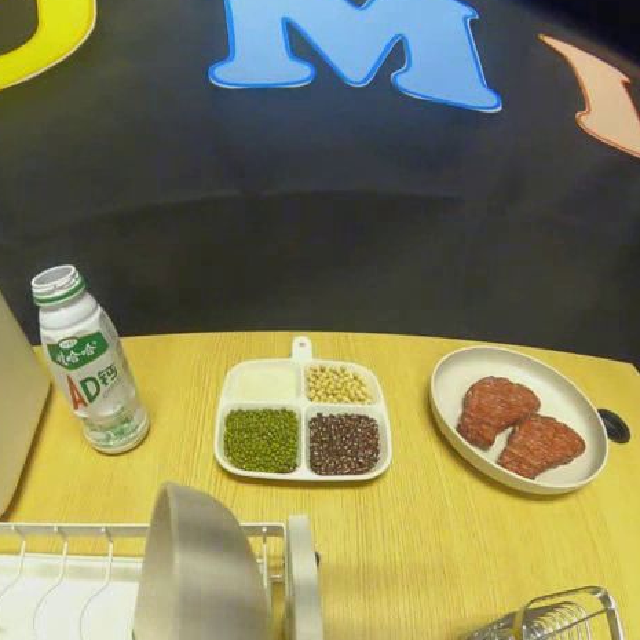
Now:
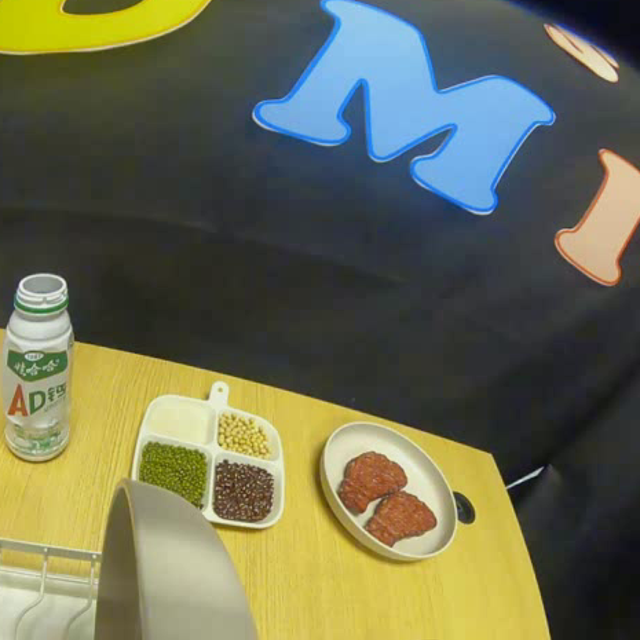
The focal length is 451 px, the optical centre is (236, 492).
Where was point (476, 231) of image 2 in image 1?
[501, 130]
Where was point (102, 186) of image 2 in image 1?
[109, 186]
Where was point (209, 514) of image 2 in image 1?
[304, 473]
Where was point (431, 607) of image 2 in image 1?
[593, 543]
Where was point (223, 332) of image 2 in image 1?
[298, 291]
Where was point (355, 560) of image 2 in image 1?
[491, 501]
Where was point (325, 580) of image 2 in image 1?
[458, 529]
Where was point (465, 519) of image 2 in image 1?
[618, 438]
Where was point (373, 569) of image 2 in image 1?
[515, 508]
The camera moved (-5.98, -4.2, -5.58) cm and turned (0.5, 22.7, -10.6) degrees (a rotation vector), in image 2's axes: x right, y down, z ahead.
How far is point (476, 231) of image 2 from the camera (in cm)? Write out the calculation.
Same point in image 1: (501, 130)
Lens distortion: too large to triangulate
Depth ≈ 44.7 cm
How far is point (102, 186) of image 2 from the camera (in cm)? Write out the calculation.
Same point in image 1: (109, 186)
Lens distortion: too large to triangulate
Depth ≈ 37.9 cm
